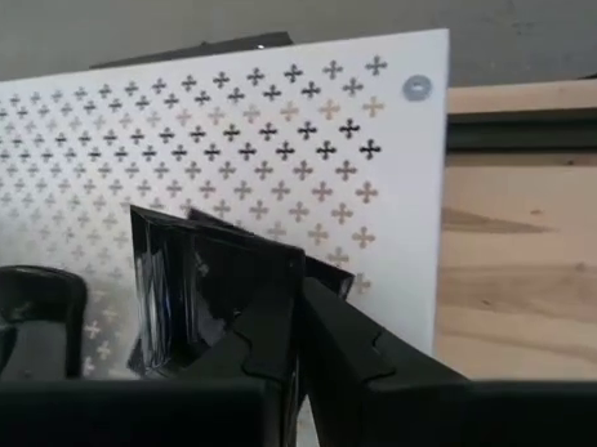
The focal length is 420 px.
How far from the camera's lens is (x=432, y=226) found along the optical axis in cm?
14.2

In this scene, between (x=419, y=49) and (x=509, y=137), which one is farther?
(x=509, y=137)

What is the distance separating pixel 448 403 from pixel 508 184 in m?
0.255

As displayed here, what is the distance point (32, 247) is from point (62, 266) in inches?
0.90

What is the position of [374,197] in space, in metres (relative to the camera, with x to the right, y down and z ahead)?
(0.026, -0.009, 0.149)

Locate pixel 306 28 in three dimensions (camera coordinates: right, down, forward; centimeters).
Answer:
(2.0, -57.6, 125.0)

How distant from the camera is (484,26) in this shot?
1086 millimetres

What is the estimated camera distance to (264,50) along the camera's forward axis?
172 mm

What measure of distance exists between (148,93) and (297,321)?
14.2 cm

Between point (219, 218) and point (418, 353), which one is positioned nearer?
point (418, 353)

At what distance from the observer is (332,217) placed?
0.501 feet

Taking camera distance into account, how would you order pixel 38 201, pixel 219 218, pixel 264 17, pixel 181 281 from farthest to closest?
pixel 264 17 > pixel 38 201 > pixel 219 218 > pixel 181 281

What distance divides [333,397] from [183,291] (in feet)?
0.246

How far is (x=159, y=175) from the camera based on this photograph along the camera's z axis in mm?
179

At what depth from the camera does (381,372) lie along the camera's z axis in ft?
0.204

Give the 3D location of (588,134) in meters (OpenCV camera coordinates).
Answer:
(0.158, -0.049, 0.248)

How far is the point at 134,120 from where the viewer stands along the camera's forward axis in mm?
188

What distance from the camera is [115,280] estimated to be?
0.580 ft

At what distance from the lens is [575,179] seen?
0.257 metres

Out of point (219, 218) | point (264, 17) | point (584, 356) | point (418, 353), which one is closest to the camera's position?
point (418, 353)

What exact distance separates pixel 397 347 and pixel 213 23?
149.0 centimetres

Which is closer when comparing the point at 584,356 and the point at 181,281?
the point at 181,281

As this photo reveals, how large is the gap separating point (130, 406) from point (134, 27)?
1720 mm
